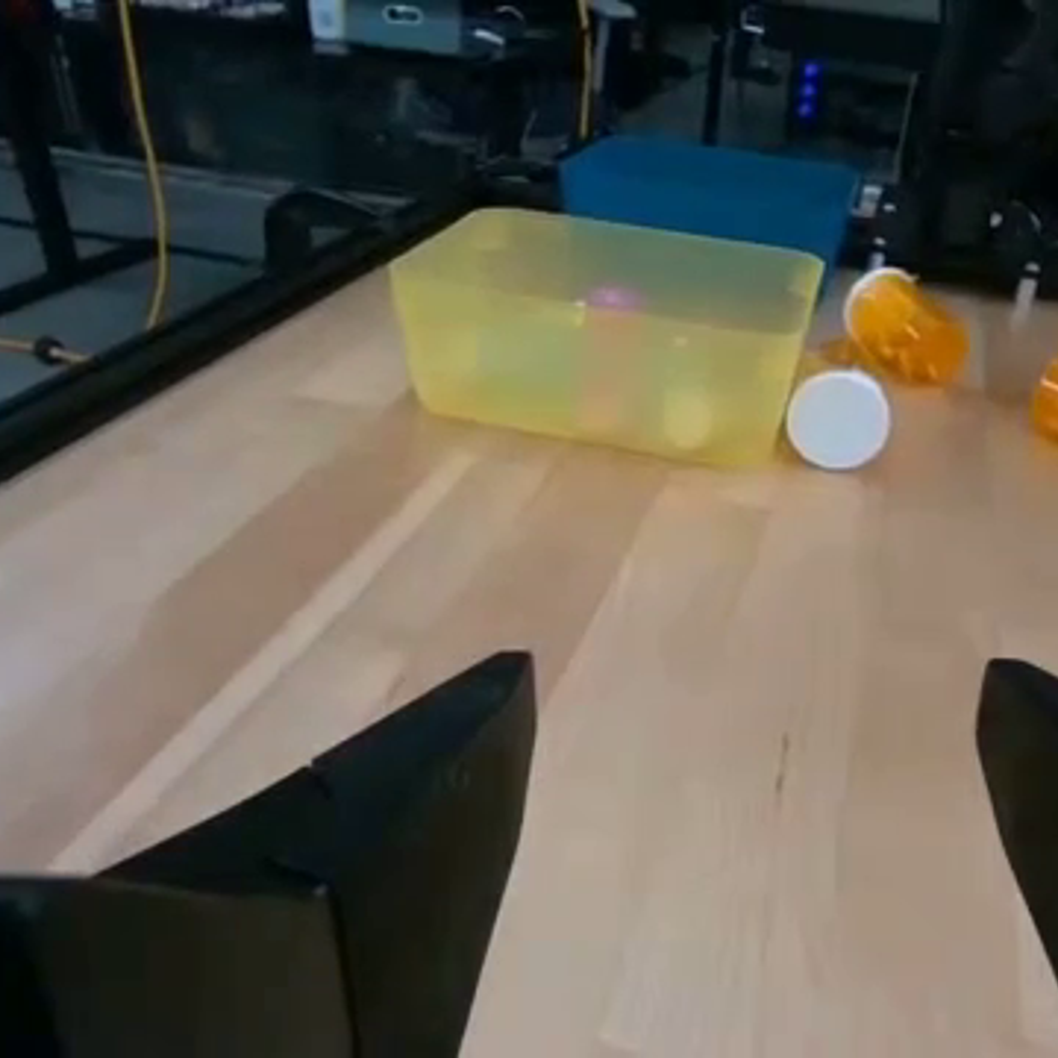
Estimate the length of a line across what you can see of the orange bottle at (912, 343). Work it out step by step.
Physical span ≈ 8.2 cm
Opposite edges: (850, 289), (954, 380)
Span in the image = √((954 - 850)² + (380 - 289)²) = 138 px
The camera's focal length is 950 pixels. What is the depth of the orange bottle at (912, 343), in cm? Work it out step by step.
Distance from the camera = focal length · physical span / span in the image = 950 · 8.2 / 138 = 56.4 cm
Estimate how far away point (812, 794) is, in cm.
28.7
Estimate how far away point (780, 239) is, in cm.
60.4
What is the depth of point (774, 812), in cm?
28.0
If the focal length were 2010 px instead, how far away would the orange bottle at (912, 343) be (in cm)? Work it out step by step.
Distance from the camera = focal length · physical span / span in the image = 2010 · 8.2 / 138 = 119.4 cm
